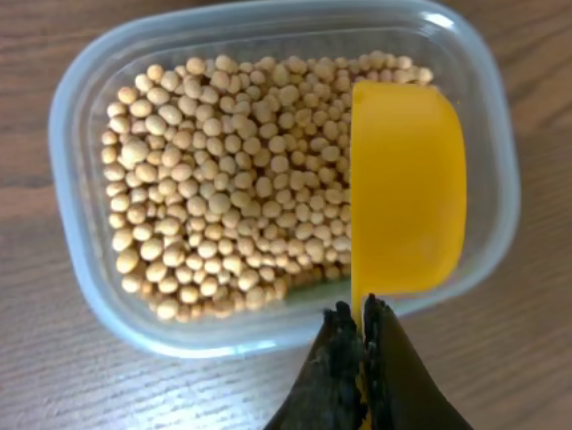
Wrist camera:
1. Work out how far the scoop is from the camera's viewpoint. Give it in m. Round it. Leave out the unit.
0.10
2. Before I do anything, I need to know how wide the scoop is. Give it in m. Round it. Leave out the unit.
0.03
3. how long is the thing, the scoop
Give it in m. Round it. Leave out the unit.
0.05
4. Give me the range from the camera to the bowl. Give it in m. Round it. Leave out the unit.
0.16
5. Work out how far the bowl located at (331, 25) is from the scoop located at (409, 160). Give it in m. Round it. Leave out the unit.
0.08
